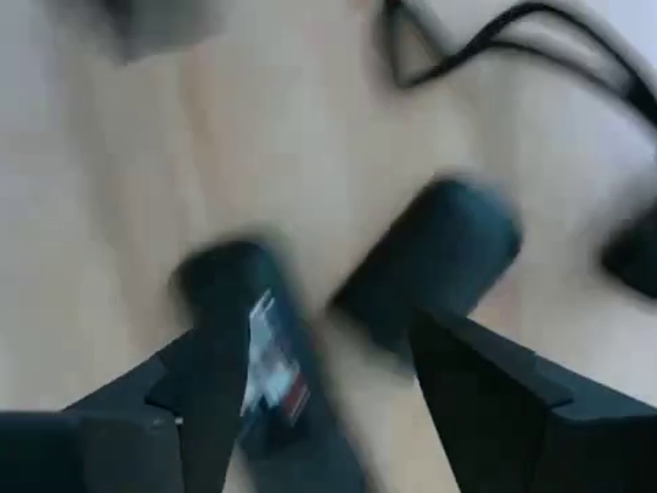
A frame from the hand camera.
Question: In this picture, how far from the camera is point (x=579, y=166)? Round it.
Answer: 17 centimetres

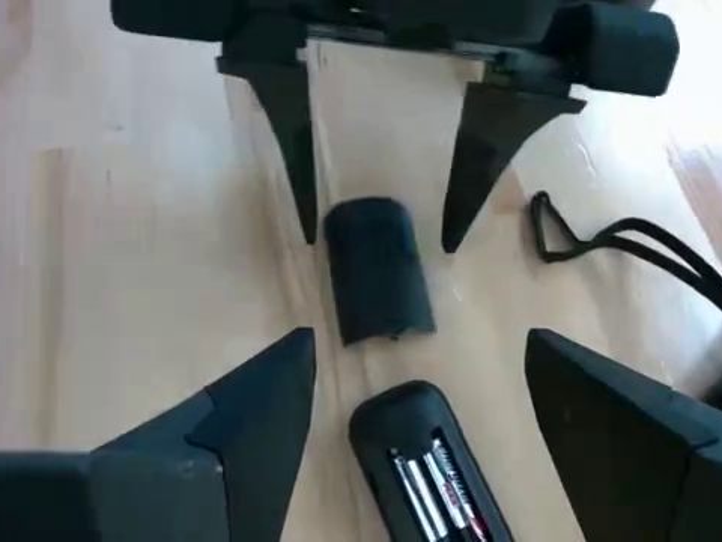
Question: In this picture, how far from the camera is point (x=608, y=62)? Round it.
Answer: 16 centimetres

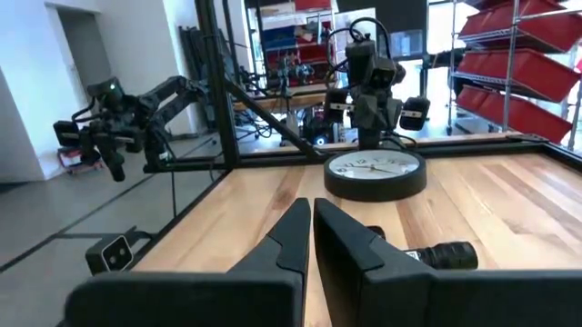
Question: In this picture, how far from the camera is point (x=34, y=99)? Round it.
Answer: 331 centimetres

